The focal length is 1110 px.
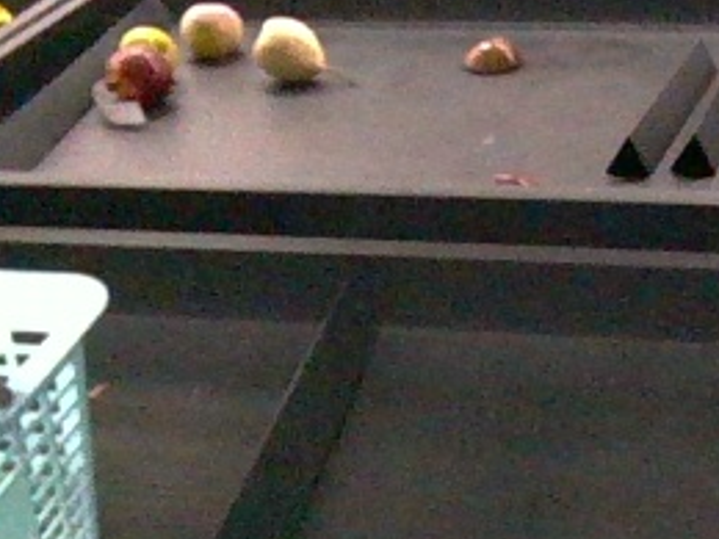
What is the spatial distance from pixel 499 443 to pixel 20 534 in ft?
1.147

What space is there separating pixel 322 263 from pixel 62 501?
1.223 ft

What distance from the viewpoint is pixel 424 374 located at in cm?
87.1

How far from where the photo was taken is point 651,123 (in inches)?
46.67

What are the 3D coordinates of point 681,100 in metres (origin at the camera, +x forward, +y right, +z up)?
(1.250, 0.370, 0.194)

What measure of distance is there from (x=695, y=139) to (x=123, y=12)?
93.1 centimetres

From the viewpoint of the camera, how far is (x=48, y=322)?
593 mm

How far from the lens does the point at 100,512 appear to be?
758mm

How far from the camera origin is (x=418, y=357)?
892 millimetres

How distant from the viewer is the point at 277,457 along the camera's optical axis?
0.734m

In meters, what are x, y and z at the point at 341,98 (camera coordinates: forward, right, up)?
(1.417, -0.019, 0.212)

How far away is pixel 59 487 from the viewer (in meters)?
0.594

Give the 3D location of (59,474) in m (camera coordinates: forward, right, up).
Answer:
(0.592, -0.155, -0.108)

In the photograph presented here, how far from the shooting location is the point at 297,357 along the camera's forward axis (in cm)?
90.4

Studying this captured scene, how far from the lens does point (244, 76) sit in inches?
59.74
